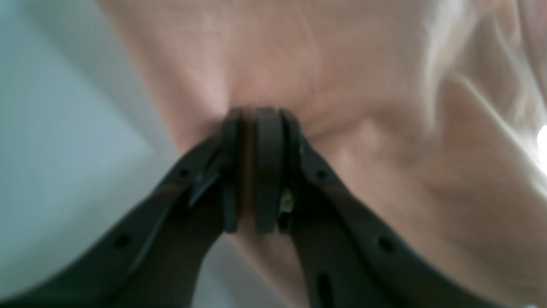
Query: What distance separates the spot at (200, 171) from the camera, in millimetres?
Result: 84mm
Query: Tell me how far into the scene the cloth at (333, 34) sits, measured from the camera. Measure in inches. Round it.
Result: 6in
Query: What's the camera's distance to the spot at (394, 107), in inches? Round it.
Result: 6in
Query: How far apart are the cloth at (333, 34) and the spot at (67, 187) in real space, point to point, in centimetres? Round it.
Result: 14cm
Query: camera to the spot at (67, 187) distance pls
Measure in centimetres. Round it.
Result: 11cm
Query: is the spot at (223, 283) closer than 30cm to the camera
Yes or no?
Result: Yes
